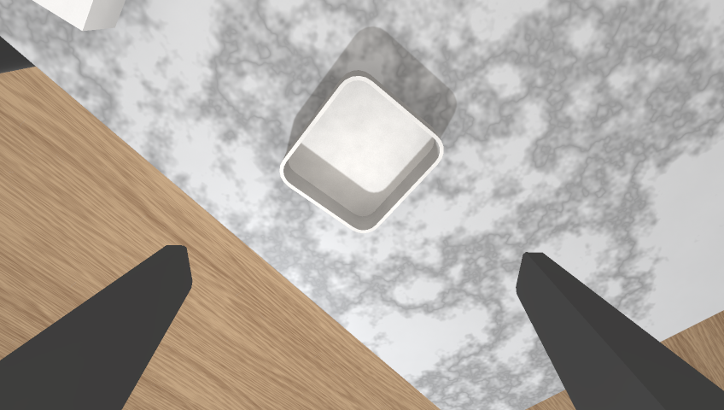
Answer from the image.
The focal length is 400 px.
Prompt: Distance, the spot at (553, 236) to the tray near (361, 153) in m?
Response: 0.223

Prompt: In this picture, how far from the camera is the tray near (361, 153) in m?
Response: 0.371

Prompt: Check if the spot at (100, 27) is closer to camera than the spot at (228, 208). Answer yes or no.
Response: Yes

